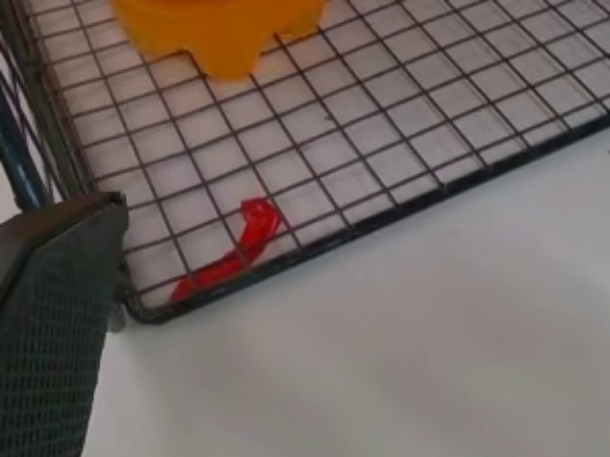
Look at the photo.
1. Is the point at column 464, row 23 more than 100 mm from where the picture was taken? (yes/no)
Yes.
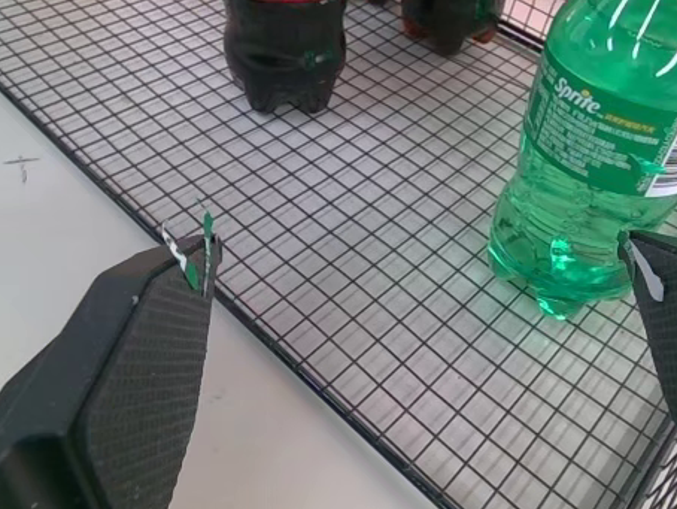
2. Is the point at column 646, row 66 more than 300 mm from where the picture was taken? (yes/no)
No.
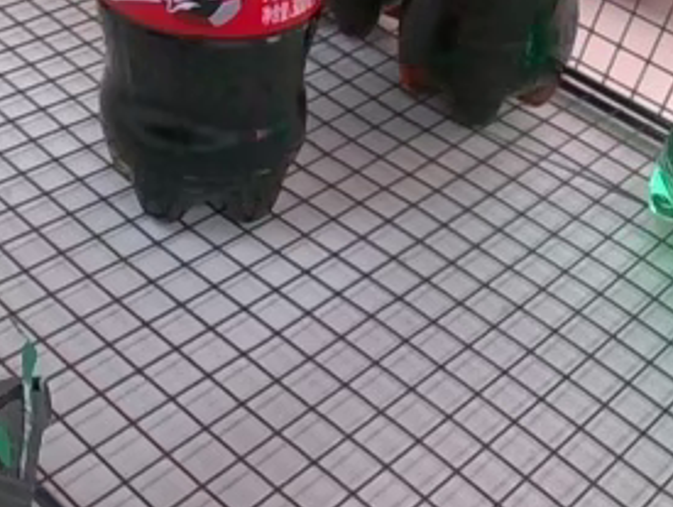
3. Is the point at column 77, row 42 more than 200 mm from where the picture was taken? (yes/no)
Yes.
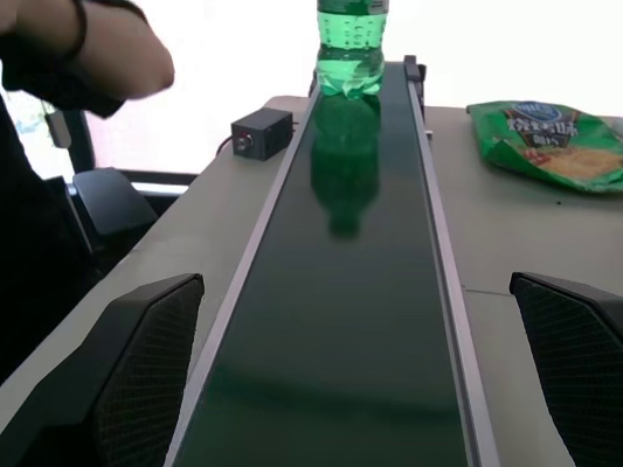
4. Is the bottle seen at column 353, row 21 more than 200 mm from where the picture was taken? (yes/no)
Yes.
